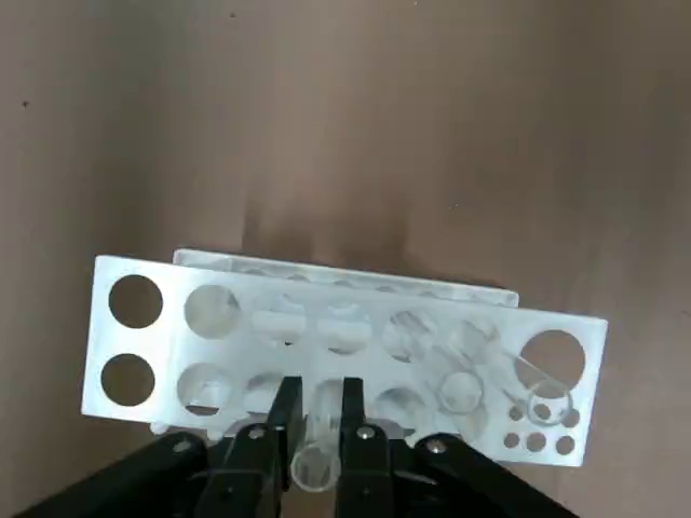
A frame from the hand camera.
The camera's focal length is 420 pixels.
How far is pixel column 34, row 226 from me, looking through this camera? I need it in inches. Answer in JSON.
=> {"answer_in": 10.5}
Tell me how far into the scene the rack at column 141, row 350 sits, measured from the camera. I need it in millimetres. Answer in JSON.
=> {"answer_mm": 177}
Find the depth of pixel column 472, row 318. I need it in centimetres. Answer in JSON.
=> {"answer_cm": 18.2}
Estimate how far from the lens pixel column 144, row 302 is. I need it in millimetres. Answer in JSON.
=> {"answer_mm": 272}
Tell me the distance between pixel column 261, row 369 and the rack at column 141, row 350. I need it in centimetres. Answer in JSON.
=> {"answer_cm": 5.1}
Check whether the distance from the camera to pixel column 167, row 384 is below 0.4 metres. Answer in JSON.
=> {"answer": true}
